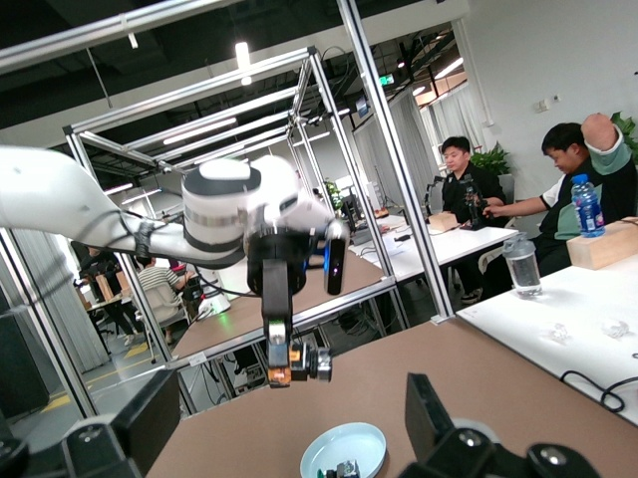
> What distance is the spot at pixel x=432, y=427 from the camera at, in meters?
Around 0.114 meters.
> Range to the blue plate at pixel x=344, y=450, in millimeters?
Around 800 millimeters.
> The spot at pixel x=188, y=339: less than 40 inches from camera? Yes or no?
No.
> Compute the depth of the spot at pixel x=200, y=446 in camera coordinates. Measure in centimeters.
Around 101.8 centimeters.
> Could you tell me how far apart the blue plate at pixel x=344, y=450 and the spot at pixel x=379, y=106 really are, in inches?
Around 36.8 inches.
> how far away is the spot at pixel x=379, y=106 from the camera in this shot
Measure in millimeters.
Around 1171 millimeters.
